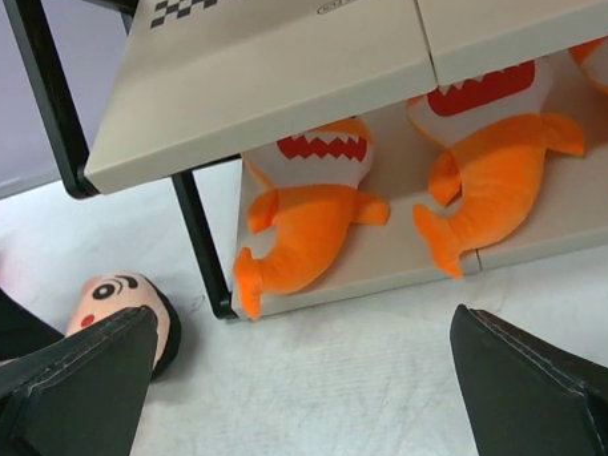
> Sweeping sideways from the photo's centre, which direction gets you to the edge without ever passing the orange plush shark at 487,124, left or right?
left
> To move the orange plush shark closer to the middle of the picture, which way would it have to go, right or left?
left
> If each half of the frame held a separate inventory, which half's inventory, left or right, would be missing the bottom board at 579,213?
left
